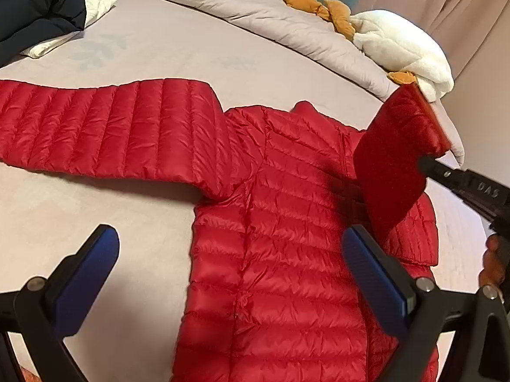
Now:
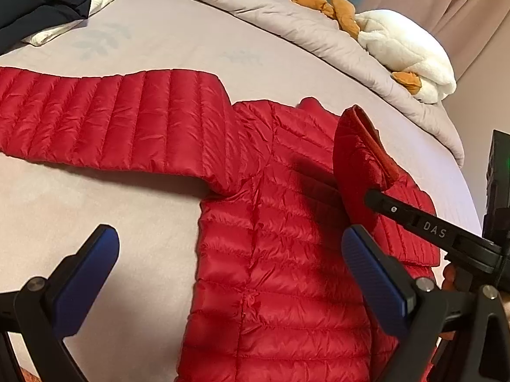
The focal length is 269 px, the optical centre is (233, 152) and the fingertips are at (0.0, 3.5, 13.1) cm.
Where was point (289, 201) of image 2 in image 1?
[281, 204]
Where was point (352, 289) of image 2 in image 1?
[346, 290]
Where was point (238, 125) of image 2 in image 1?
[229, 131]
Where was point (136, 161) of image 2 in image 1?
[129, 169]
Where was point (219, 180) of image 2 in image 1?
[210, 185]
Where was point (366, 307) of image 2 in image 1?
[362, 307]
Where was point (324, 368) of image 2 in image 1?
[318, 368]
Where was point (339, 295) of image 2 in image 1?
[332, 296]
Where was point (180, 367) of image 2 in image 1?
[174, 366]
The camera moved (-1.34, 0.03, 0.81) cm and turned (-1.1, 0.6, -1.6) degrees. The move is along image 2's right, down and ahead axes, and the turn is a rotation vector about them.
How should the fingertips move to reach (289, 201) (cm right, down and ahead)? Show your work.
Match in image 1: (281, 204)
Lens distortion: small
Without the rotation = (281, 204) rotated by (1.1, -0.6, 1.6) degrees = (277, 200)
Disparity in x = 277 - 289 = -12 px
Pixels from centre = 277 - 233 = 44 px
Depth = (focal length · move right - pixels from centre · move ahead) / disparity = (269 · (-1.34) - 44 · 0.81) / (-12) = (-360.46 - 35.64) / (-12) = -396.1 / (-12) = 33.0 cm
Right of the camera ≈ 7.0 cm
Down from the camera ≈ 6.1 cm
From the fingertips = (right, down, depth) - fingertips = (7.0, 6.1, 33.0) - (0.0, 3.5, 13.1) = (7.0, 2.6, 19.9) cm
Between the fingers? no
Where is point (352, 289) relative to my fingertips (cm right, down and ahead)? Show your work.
Match in image 1: (346, 290)
Lens distortion: too large to triangulate
Depth ≈ 27.0 cm
Right of the camera ≈ 14.3 cm
Down from the camera ≈ 16.5 cm
From the fingertips = (right, down, depth) - fingertips = (14.3, 16.5, 27.0) - (0.0, 3.5, 13.1) = (14.3, 13.0, 13.9) cm
Between the fingers? no
